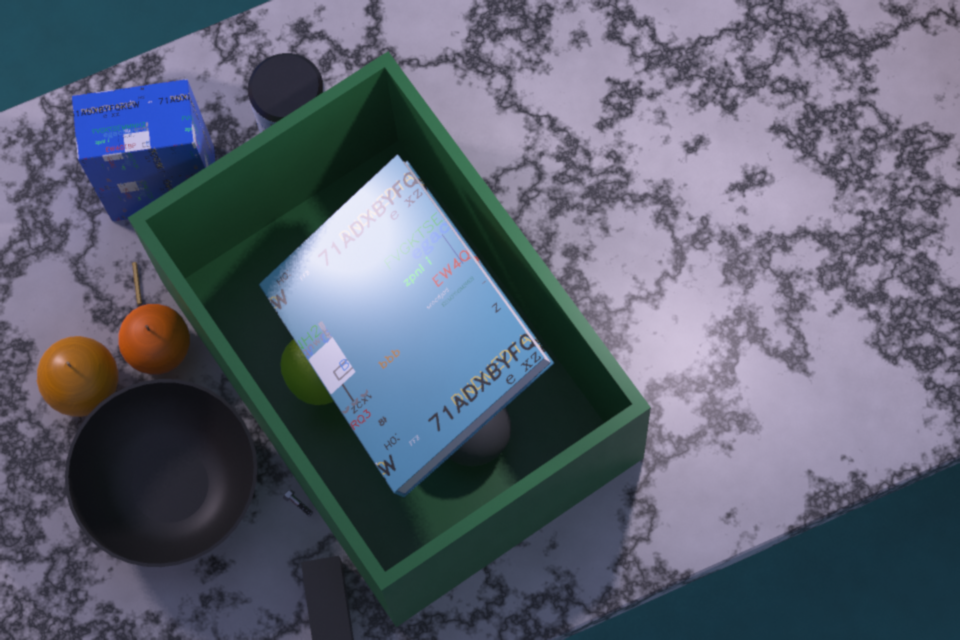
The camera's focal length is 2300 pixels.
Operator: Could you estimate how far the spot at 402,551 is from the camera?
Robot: ~1.99 m
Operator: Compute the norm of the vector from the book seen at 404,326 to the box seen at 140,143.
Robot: ~0.28 m
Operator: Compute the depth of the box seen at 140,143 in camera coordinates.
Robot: ~1.94 m
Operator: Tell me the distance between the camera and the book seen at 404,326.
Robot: ~1.88 m
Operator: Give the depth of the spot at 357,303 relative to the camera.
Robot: ~1.91 m
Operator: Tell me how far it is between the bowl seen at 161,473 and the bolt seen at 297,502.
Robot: ~0.12 m
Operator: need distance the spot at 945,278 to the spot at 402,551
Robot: ~0.54 m
